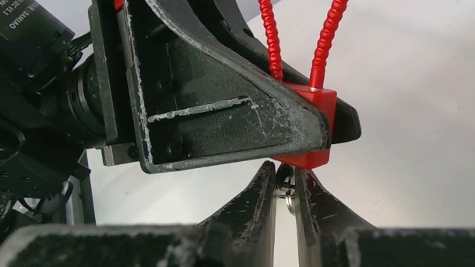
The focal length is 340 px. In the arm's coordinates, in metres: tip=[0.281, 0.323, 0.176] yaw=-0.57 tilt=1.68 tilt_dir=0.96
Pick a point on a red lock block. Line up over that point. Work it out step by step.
Red lock block: at (323, 96)
Going straight down, the gripper lands at: (284, 169)
Error right in the image ≈ 0.027 m
Error up in the image ≈ 0.004 m
Image right, in the arm's axes = (cos(yaw), sin(yaw)) = (cos(-0.57), sin(-0.57)) = (0.842, -0.540)
Image up, in the arm's axes = (-sin(yaw), cos(yaw)) = (0.540, 0.842)
Move = error right × image right + error up × image up = 0.027 × (0.842, -0.540) + 0.004 × (0.540, 0.842) = (0.025, -0.011) m
New position = tip + move = (0.281, 0.323) + (0.025, -0.011) = (0.306, 0.312) m
Distance to move = √(0.025² + (-0.011)²) = 0.027 m
Lined up already (within 0.02 m)? 0.027 ≥ 0.02, so no
